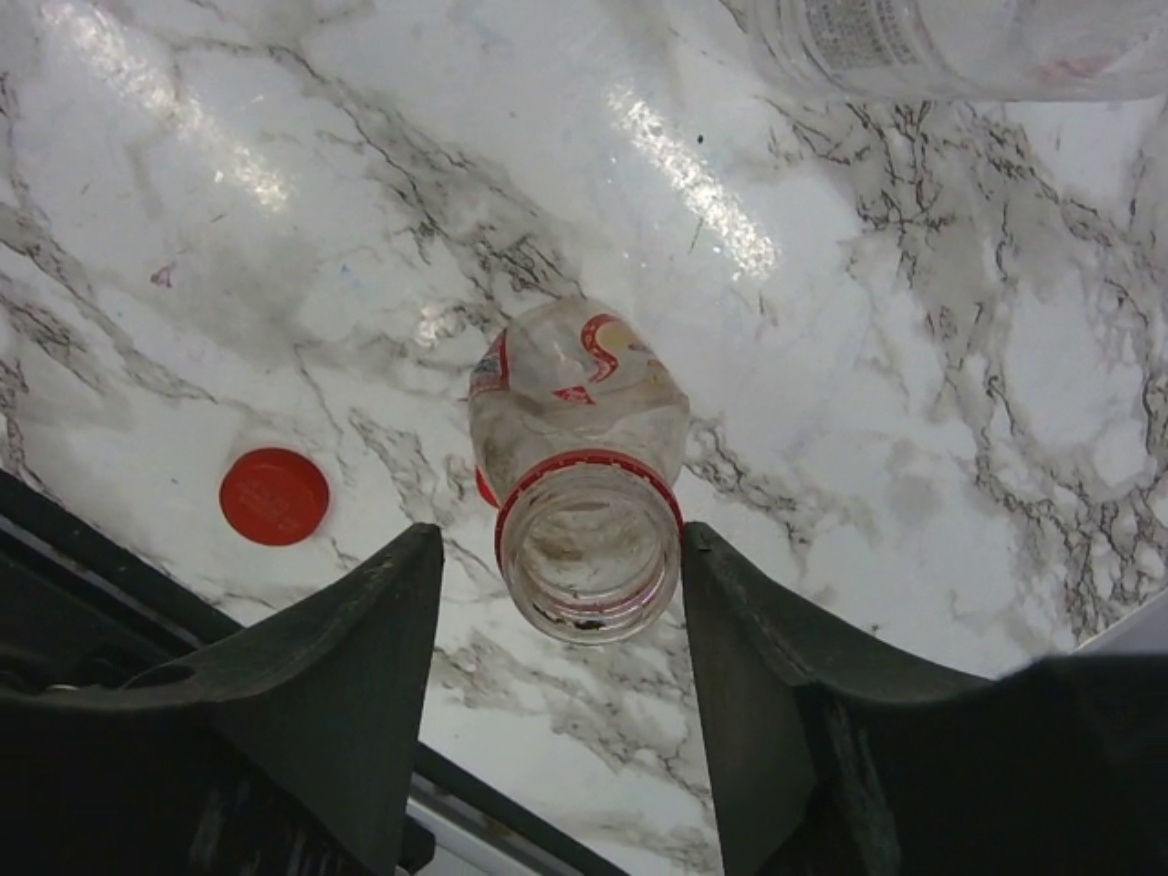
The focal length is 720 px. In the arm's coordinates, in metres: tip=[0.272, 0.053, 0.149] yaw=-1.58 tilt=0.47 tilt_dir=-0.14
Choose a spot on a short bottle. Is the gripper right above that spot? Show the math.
Short bottle: at (581, 429)
Going straight down, the gripper lands at: (559, 536)
Offset right in the picture ~ 0.006 m
Offset up in the picture ~ 0.015 m
Picture right, in the arm's axes = (cos(yaw), sin(yaw)) = (cos(-1.58), sin(-1.58)) = (-0.009, -1.000)
Picture up, in the arm's axes = (-sin(yaw), cos(yaw)) = (1.000, -0.009)
Move = offset right * picture right + offset up * picture up = 0.006 * (-0.009, -1.000) + 0.015 * (1.000, -0.009) = (0.015, -0.006) m
Target = tip + move = (0.272, 0.053) + (0.015, -0.006) = (0.287, 0.047) m
Length of the move = sqrt(0.015**2 + (-0.006)**2) = 0.016 m
Lined up (within 0.02 m)? 0.016 < 0.02, so yes
